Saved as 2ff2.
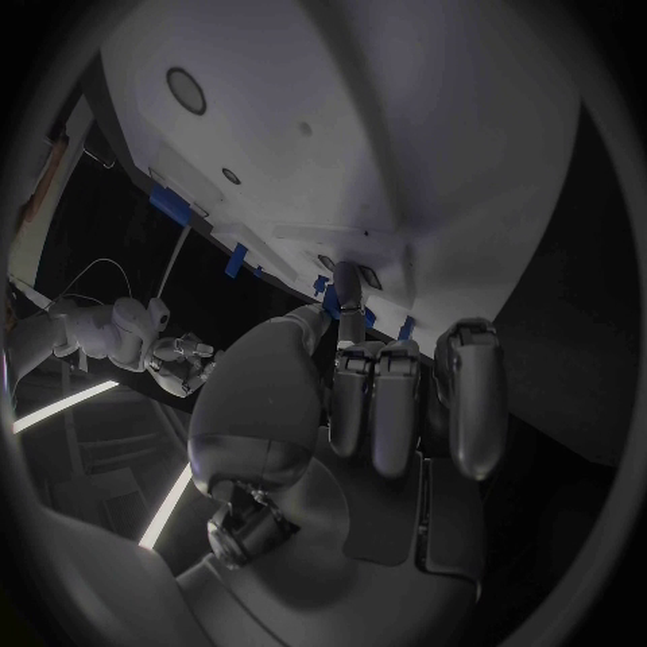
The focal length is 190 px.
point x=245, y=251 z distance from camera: 23 centimeters
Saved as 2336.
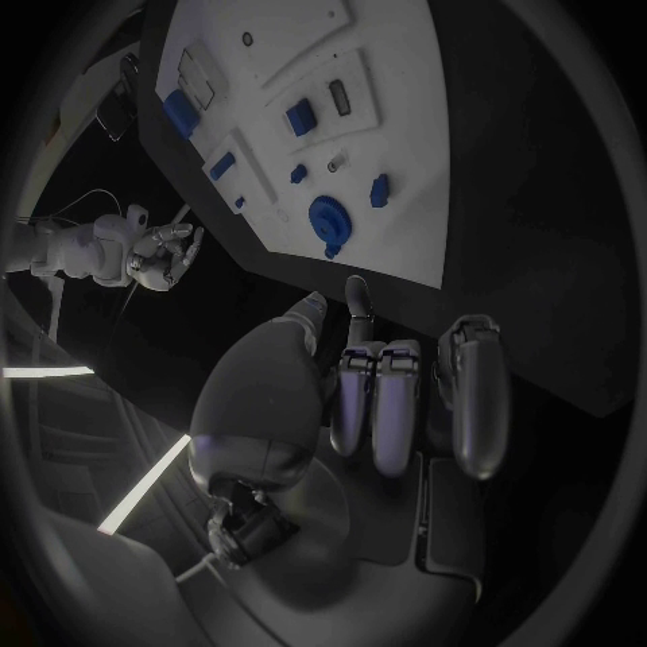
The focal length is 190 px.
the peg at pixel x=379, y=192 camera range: 14 centimeters
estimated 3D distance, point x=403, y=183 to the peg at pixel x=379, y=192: 3 centimeters
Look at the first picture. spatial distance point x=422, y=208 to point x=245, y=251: 23 centimeters
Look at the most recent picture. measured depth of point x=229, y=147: 19 centimeters
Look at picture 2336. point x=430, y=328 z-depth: 29 centimeters
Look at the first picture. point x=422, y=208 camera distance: 6 centimeters
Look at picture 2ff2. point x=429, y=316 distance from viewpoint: 14 centimeters
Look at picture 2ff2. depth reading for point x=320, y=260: 14 centimeters
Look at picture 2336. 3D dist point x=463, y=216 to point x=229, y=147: 29 centimeters
